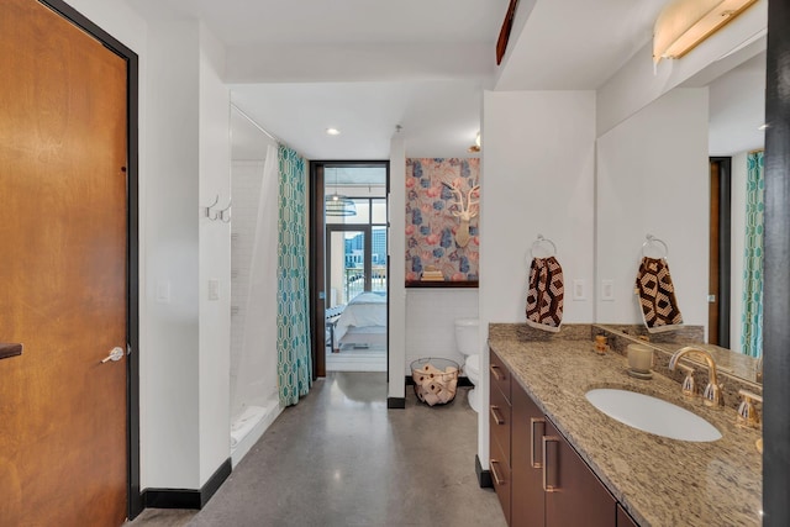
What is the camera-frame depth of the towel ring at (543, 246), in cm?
201.7
